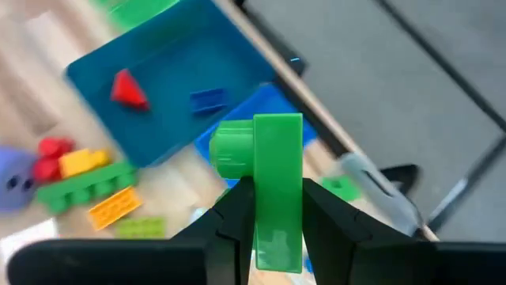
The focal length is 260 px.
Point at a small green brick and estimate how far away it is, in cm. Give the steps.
Position in the image: (145, 228)
Opposite edges: (117, 228), (164, 228)
Size in the image = 164 - 117 = 47 px
Physical size ≈ 6.7 cm
Depth = focal length · physical size / size in the image = 260 · 6.7 / 47 = 37.1 cm
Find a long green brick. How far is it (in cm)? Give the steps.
Position in the image: (96, 184)
Opposite edges: (82, 174), (91, 200)
Size in the image = √((91 - 82)² + (200 - 174)²) = 28 px
Physical size ≈ 3.9 cm
Depth = focal length · physical size / size in the image = 260 · 3.9 / 28 = 36.2 cm
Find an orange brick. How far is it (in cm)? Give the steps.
Position in the image: (122, 203)
Opposite edges: (108, 199), (120, 218)
Size in the image = √((120 - 108)² + (218 - 199)²) = 22 px
Physical size ≈ 3.2 cm
Depth = focal length · physical size / size in the image = 260 · 3.2 / 22 = 37.8 cm
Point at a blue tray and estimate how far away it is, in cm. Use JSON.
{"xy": [186, 54], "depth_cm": 46.1}
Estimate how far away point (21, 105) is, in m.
0.40
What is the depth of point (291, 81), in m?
0.47
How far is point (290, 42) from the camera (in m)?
1.51
